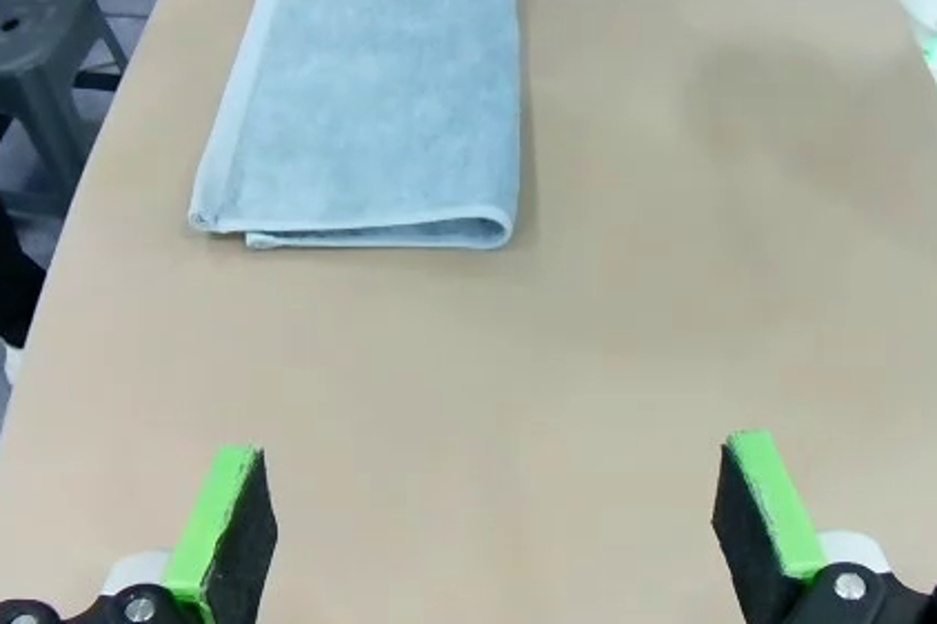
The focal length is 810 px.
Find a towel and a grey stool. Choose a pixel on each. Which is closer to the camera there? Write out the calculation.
Towel: at (369, 112), depth ≈ 48.2 cm
Grey stool: at (18, 45), depth ≈ 115.9 cm
Comparison: 48.2 < 115.9
Closer to the camera: towel
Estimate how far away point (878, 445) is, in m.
0.39
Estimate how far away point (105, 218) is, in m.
0.43
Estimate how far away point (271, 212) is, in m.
0.44
